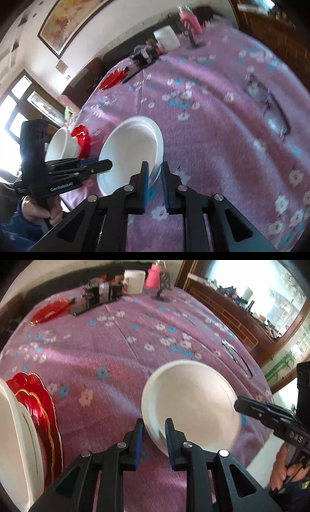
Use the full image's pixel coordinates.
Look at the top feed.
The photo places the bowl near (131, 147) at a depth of 19.5 cm.
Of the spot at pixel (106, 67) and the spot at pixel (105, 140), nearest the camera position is the spot at pixel (105, 140).
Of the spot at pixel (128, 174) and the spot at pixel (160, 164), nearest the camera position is the spot at pixel (160, 164).
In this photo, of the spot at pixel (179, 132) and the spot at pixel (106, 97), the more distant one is the spot at pixel (106, 97).
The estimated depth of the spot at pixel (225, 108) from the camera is 16.4 cm.
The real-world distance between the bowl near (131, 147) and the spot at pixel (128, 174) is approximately 4.5 cm.
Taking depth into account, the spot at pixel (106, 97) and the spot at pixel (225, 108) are 44.6 cm apart.
